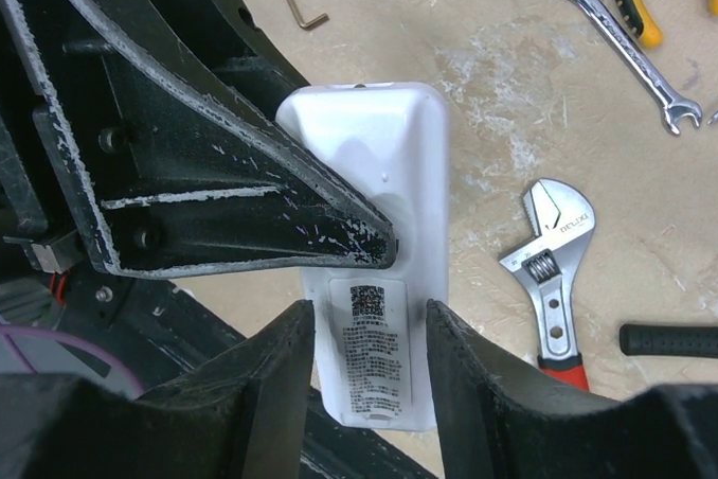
**Question:** how far do I still have to push forward to be even with the spanner at (614,33)
Measure in millimeters. Roughly is fine.
**Answer:** Around 201 mm forward.

**Question:** Is the target, the spanner at (614,33), left or right of where the fingers are?
**Answer:** The spanner at (614,33)? right.

